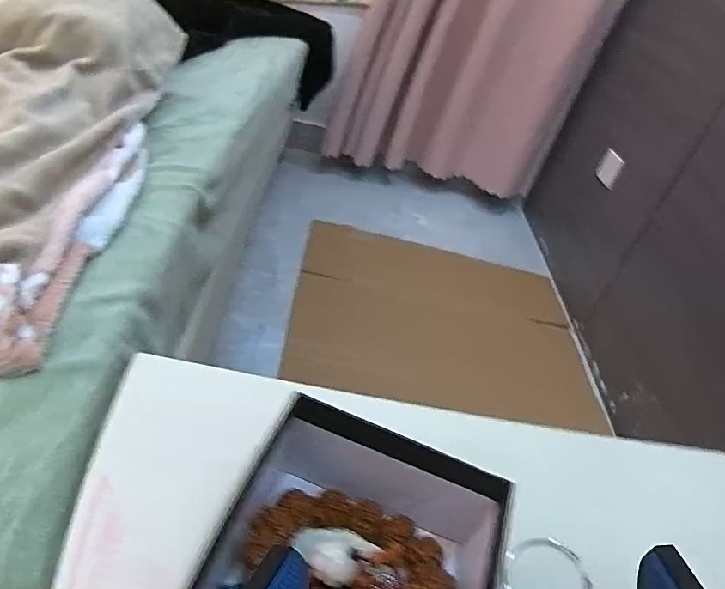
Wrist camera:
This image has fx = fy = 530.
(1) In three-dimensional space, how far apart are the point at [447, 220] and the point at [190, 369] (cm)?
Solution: 134.1 cm
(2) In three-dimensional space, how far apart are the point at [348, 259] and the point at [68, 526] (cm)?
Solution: 106.9 cm
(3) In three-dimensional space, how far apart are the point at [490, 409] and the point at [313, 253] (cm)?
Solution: 55.8 cm
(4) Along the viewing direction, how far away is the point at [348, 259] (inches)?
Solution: 49.7 in
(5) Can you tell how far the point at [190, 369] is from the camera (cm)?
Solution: 29.4 cm
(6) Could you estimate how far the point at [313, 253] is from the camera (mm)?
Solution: 1253 mm
